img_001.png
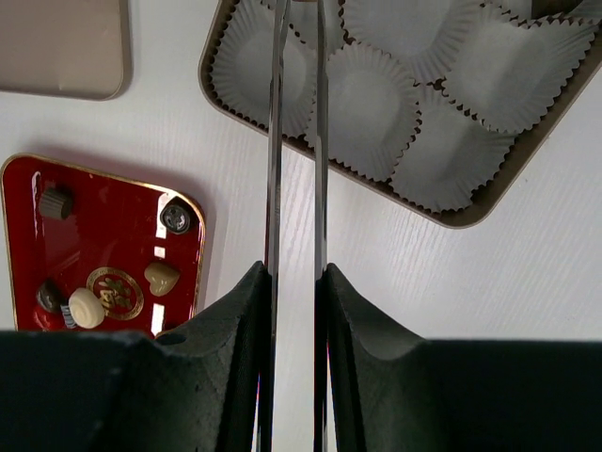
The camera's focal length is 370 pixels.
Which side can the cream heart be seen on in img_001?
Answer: left
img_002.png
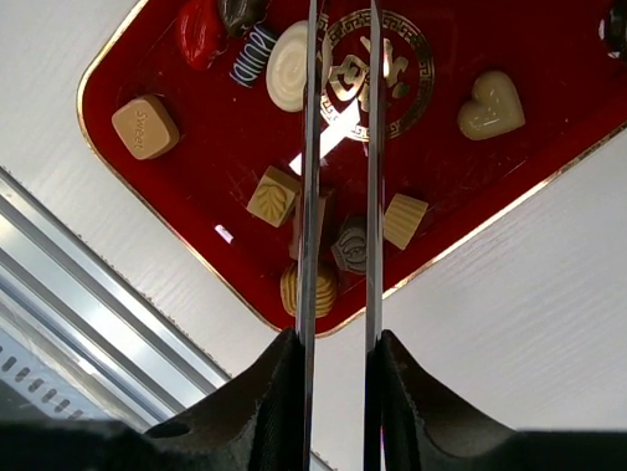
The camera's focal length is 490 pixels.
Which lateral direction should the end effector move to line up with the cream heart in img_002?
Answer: right
